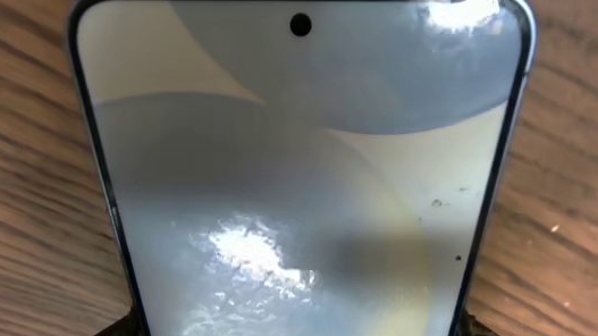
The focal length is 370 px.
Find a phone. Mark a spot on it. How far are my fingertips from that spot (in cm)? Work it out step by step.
Where the fingertips would meet: at (302, 333), depth ≈ 9.5 cm
Phone: at (295, 202), depth ≈ 7.0 cm
Ahead = object depth - fingertip depth = 7.0 - 9.5 = -2.5 cm
Right of the fingertips ≈ -0.1 cm
Down from the fingertips ≈ -3.4 cm
Straight-line distance = √(ahead² + right² + down²) = √((-2.5)² + (-0.1)² + (-3.4)²) = 4.2 cm
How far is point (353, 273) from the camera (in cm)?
7.8
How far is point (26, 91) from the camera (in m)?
0.069
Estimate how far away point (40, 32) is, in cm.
6.4
